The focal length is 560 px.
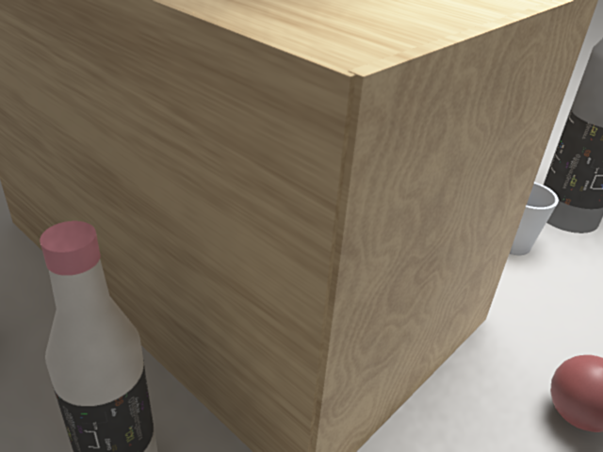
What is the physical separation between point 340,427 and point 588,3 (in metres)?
0.36

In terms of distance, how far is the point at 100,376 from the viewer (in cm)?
35.6

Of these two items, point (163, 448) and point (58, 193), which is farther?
point (58, 193)

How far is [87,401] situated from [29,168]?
31.2 cm

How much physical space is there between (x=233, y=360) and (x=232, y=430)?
9.3 centimetres

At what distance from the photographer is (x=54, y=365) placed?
35.6cm

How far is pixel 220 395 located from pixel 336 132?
0.965 ft

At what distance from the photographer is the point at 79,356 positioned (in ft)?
1.14

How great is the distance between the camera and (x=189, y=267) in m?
0.42

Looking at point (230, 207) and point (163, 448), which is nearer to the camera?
point (230, 207)

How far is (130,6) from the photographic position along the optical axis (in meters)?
0.34

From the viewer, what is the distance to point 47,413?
1.613 ft

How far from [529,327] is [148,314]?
0.40 m

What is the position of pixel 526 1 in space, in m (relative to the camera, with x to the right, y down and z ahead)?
(0.150, -0.150, 0.374)

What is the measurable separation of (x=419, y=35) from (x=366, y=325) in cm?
18.3

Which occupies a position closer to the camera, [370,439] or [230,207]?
[230,207]

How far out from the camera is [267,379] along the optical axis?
0.40 metres

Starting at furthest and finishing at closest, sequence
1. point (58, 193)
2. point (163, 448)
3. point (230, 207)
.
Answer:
point (58, 193) → point (163, 448) → point (230, 207)

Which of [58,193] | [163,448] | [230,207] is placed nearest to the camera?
[230,207]

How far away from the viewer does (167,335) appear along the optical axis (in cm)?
50.3

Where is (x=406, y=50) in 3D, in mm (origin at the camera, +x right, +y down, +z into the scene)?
(51, -86, 275)

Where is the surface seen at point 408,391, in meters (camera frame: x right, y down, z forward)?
(0.098, 0.152, 0.514)

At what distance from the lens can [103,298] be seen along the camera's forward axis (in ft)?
1.13
